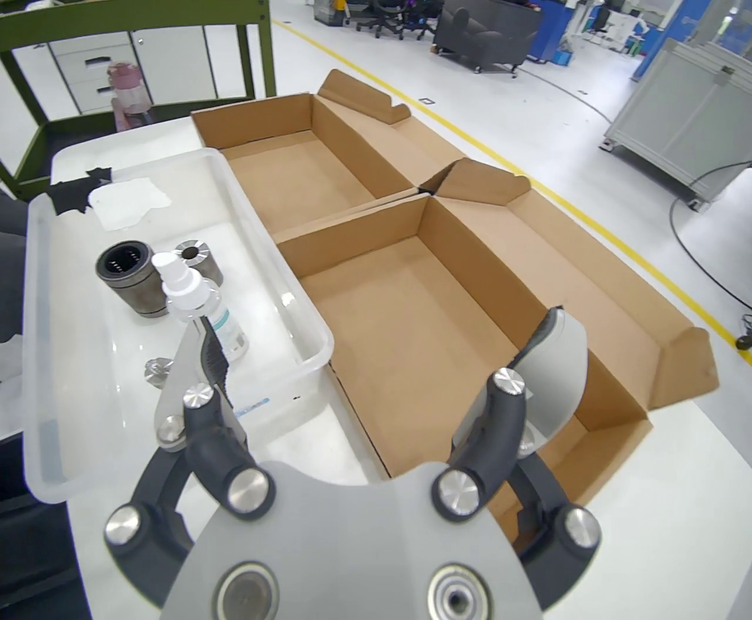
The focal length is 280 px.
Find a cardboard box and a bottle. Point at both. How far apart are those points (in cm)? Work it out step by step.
Cardboard box: at (429, 291), depth ≈ 35.8 cm
Bottle: at (194, 296), depth ≈ 20.2 cm
Gap in the image plane ≈ 20.5 cm
Depth gap = 35.8 − 20.2 = 15.6 cm
Distance = √(gap in the image plane² + depth gap²) = √(20.5² + 15.6²) = 25.8 cm
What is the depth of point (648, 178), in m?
2.052
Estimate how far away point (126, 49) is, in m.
1.269
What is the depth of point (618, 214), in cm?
165.5
